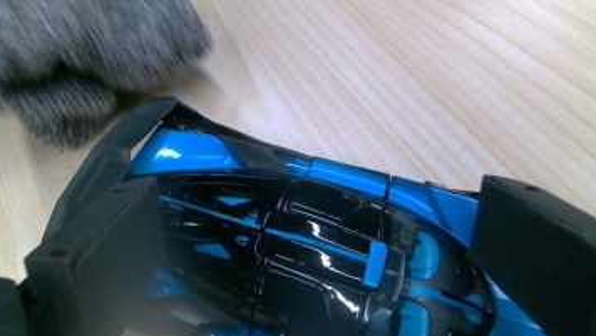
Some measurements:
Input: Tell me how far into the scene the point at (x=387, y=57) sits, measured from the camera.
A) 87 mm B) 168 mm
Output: B)
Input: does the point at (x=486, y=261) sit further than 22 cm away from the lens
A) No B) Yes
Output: A)
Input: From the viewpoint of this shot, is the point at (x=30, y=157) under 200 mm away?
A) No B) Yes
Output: B)
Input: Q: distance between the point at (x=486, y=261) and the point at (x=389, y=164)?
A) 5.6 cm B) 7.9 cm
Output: A)
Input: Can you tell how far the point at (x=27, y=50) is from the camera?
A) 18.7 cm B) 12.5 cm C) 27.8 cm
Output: B)
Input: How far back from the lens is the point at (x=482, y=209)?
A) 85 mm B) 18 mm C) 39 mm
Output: A)
